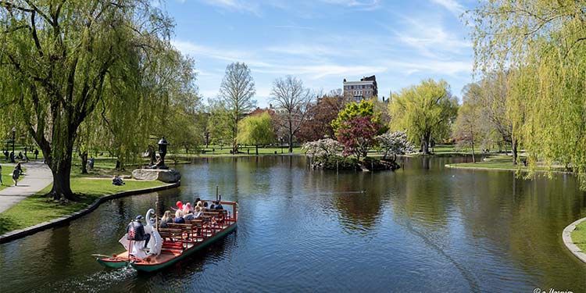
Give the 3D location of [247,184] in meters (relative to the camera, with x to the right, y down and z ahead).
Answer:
(-4.18, 3.43, 37.38)

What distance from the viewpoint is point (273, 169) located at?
171ft

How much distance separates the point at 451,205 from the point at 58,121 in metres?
23.9

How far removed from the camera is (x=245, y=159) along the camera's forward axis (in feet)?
244

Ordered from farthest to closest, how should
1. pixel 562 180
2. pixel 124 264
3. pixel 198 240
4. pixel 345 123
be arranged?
pixel 345 123 → pixel 562 180 → pixel 198 240 → pixel 124 264

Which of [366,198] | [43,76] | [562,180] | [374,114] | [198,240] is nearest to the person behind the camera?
[198,240]

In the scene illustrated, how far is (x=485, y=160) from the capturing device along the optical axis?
6072 centimetres

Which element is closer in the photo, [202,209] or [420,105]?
[202,209]

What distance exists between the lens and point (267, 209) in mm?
25500

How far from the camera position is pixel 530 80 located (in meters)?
15.8

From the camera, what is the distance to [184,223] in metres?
17.0

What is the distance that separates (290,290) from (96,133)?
673 inches

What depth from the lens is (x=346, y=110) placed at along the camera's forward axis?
72.1 m

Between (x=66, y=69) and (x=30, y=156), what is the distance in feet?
143

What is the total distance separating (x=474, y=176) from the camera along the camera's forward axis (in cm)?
4272

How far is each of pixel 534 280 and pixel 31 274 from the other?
1665 cm

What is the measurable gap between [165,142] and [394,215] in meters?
20.8

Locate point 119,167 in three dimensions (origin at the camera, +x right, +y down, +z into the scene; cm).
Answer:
(-1875, 228, 4406)

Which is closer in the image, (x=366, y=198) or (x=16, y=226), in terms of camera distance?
(x=16, y=226)

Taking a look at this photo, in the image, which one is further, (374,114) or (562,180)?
(374,114)

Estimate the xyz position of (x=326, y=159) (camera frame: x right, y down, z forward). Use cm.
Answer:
(456, 178, 5484)

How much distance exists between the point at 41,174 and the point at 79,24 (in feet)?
63.4

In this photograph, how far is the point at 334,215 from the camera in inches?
935
